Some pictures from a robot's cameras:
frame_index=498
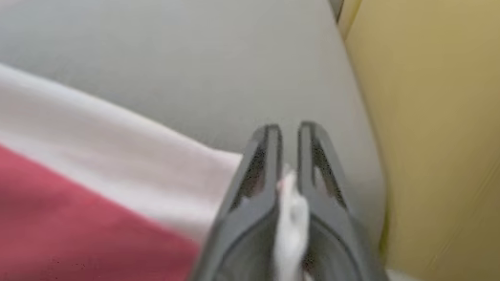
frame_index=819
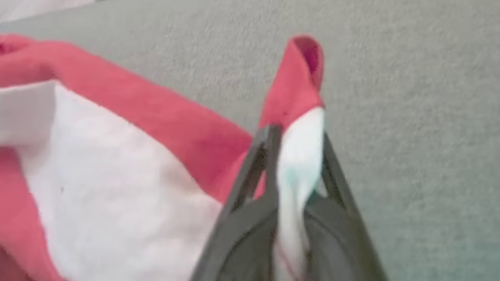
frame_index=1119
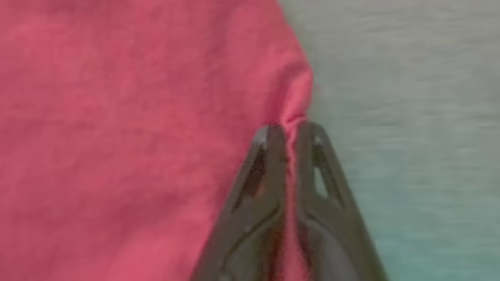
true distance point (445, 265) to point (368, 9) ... 9.2 centimeters
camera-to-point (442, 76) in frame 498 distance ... 58.8 centimeters
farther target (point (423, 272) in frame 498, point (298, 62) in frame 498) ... Point (298, 62) in frame 498
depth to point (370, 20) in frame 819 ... 24.0 centimeters
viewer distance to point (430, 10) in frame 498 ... 72.6 centimeters
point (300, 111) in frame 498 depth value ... 61.7 centimeters
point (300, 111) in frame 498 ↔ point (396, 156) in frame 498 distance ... 15.1 centimeters
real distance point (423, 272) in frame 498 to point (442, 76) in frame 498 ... 24.5 centimeters
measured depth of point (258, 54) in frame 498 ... 71.1 centimeters
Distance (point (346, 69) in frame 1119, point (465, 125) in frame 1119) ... 4.1 centimeters
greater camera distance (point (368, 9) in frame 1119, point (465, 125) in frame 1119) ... Point (368, 9) in frame 1119
